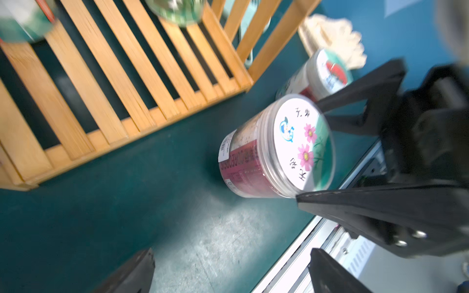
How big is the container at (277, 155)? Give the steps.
Physical span ≈ 11.3 cm
Opposite edges: (219, 166), (331, 135)
Span in the image = sqrt((331 - 219)^2 + (166 - 135)^2) = 116 px
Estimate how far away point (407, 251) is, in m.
0.10
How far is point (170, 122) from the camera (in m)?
0.20
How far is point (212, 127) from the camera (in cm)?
23.4
